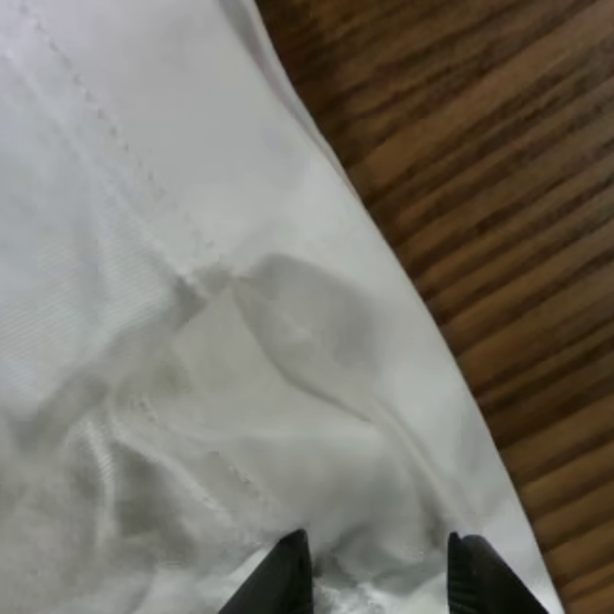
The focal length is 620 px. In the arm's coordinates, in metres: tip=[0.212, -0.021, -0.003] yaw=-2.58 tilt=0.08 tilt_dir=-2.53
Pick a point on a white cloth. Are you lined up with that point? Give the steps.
White cloth: pixel (129, 382)
Where the gripper would land: (390, 532)
Gap right in the image ~ -0.038 m
Gap up in the image ~ 0.028 m
Image right, in the arm's axes = (cos(yaw), sin(yaw)) = (cos(-2.58), sin(-2.58)) = (-0.846, -0.533)
Image up, in the arm's axes = (-sin(yaw), cos(yaw)) = (0.533, -0.846)
Move = gap right * image right + gap up * image up = -0.038 * (-0.846, -0.533) + 0.028 * (0.533, -0.846) = (0.047, -0.003) m
Goal = tip + move = (0.212, -0.021) + (0.047, -0.003) = (0.259, -0.024) m
Length of the move = sqrt(0.047**2 + (-0.003)**2) = 0.047 m
Lined up (within 0.02 m)? 0.047 >= 0.02, so no
